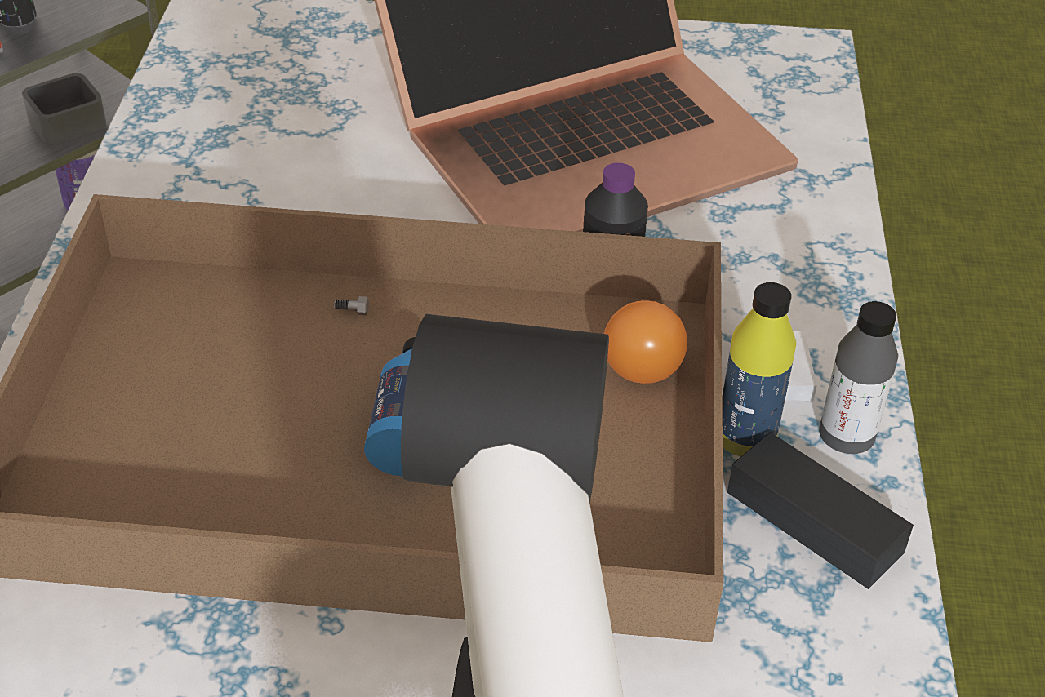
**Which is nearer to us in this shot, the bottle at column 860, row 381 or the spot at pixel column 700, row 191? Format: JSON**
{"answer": "bottle at column 860, row 381"}

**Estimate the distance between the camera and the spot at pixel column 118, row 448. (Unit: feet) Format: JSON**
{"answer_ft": 4.2}

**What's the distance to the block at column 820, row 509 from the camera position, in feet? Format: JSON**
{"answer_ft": 3.9}

